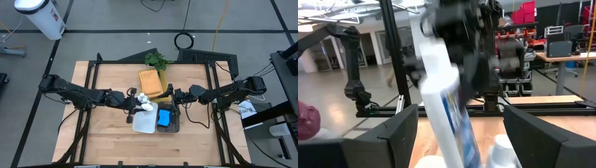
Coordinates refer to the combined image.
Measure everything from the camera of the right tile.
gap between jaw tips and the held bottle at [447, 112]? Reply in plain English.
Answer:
Right now, the held bottle at [447, 112] is 0.5 in from the gripper tips.
